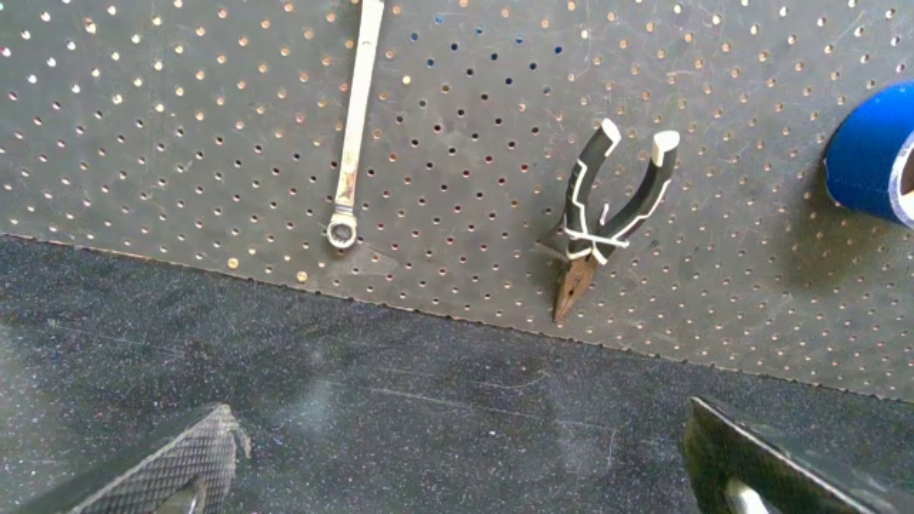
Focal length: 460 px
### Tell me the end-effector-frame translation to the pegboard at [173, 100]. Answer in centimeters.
Your fingertips get to the pegboard if you move the hand 19.8cm left, 3.2cm up and 23.7cm forward.

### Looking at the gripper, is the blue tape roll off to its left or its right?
Aligning the TCP with the blue tape roll requires a shift to the right.

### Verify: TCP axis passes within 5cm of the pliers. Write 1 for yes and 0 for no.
0

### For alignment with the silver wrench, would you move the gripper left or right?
In the photo, the silver wrench is found to the left of the gripper.

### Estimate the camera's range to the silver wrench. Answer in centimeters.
The scene depth at the silver wrench is 34.4cm.

